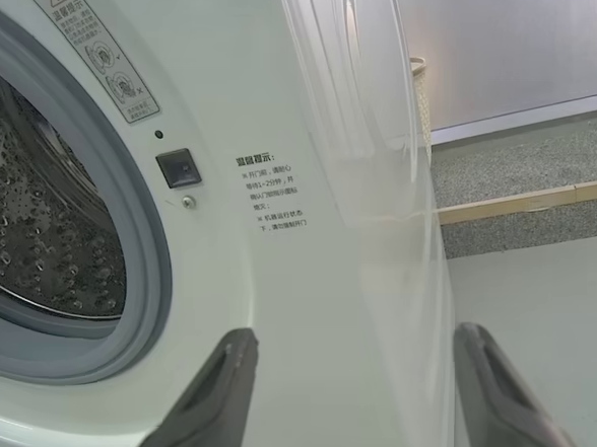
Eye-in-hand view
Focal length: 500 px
Which is nearest the camera out of pixel x=32, y=55 and pixel x=449, y=129? pixel x=32, y=55
How much distance separates the camera from pixel x=470, y=255? 98.9 cm
From the camera's viewpoint, is pixel x=334, y=171 closer in than pixel x=437, y=398? yes
What depth does the camera see pixel x=149, y=94 at? 29.2 cm
I'd like to know the distance between pixel x=437, y=398 and pixel x=149, y=94. 39.3 cm
Please determine how far apart pixel x=564, y=170 and pixel x=32, y=55 are. 92.0 cm
